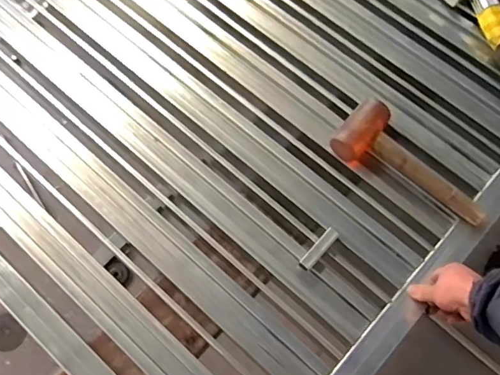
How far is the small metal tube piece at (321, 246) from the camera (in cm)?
80.2
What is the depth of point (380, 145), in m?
0.836
